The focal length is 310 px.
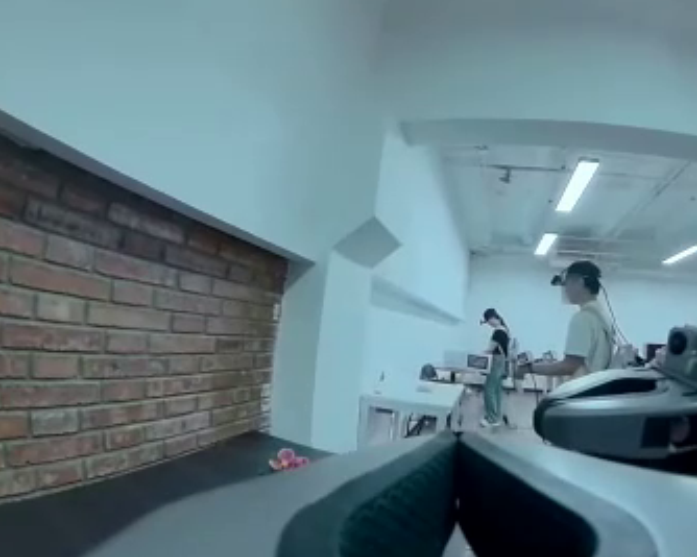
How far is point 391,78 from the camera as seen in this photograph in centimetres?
142.6

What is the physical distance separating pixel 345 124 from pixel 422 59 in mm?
567

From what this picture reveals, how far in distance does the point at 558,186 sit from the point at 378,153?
302.4cm

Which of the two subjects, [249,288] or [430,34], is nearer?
[249,288]

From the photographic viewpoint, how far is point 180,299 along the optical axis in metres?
0.901

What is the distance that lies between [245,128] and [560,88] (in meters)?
1.291

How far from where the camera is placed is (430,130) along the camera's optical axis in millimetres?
1376

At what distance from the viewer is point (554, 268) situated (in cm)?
424.6

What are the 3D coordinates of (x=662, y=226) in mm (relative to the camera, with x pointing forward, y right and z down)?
(3117, 4548, -814)

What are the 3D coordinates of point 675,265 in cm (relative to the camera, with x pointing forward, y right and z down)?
(332.8, 519.9, -20.7)

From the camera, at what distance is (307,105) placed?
1.101 m

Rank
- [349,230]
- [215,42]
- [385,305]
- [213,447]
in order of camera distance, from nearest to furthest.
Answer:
[215,42] → [213,447] → [349,230] → [385,305]

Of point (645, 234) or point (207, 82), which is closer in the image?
point (207, 82)

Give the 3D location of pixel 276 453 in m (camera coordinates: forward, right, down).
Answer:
(0.988, -0.257, 0.561)

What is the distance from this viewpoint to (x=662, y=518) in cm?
3.1

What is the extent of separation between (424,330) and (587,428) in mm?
3682

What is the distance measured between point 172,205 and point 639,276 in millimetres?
5756

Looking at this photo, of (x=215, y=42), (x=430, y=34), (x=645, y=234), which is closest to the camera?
(x=215, y=42)

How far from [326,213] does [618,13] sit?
1.864m

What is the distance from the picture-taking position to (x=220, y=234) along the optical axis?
3.320 ft

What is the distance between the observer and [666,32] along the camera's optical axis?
2.689 feet

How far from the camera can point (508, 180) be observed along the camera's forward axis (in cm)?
302.3

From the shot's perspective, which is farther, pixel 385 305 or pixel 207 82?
pixel 385 305
